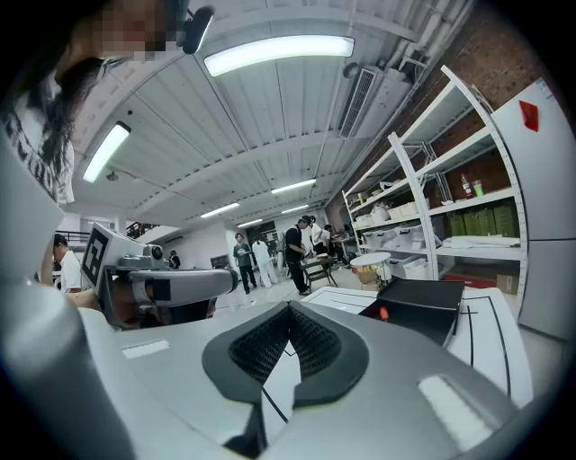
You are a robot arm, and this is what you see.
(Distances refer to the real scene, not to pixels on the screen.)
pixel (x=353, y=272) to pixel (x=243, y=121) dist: 11 feet
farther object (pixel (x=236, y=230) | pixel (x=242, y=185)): pixel (x=236, y=230)
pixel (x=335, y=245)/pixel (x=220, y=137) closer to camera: pixel (x=220, y=137)
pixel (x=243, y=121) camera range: 5 feet
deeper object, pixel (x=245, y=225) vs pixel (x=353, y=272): pixel (x=245, y=225)
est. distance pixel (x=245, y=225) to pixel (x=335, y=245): 13 feet
